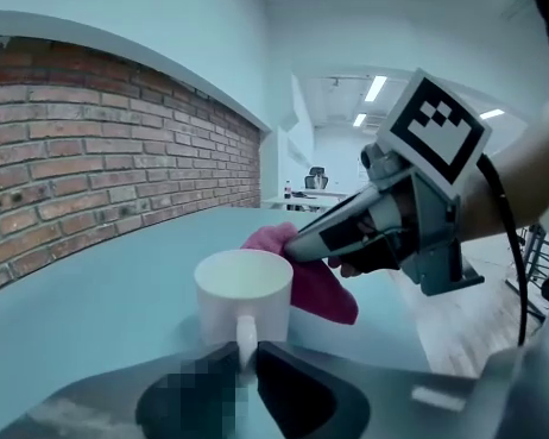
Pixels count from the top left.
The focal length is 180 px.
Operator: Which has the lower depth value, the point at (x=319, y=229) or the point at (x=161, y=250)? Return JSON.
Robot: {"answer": "point at (x=319, y=229)"}
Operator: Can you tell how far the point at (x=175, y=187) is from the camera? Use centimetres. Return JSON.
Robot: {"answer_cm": 76.3}
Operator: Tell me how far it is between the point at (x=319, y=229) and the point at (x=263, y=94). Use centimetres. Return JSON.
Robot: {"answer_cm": 169.8}
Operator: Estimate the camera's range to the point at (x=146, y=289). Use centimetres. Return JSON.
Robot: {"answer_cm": 23.4}
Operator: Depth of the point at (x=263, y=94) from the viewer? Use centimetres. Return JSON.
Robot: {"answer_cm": 144.9}
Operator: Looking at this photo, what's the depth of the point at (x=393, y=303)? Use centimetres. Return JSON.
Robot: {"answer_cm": 24.4}
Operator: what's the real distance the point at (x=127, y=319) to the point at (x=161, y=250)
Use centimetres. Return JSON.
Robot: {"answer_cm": 25.8}
